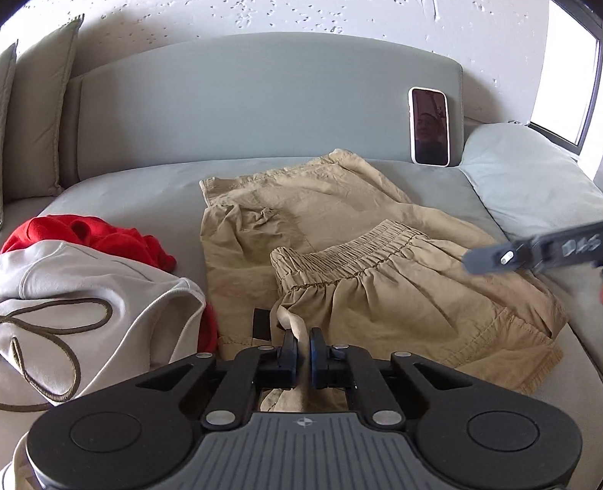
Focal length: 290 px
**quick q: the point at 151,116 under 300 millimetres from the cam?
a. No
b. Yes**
a

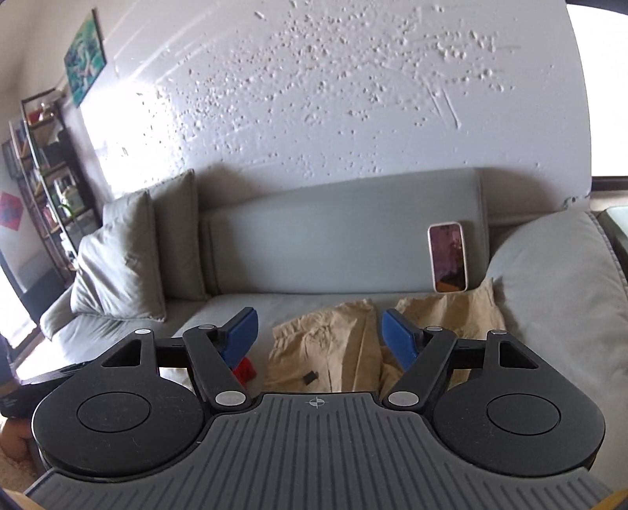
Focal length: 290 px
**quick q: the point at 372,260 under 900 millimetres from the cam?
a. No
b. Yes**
b

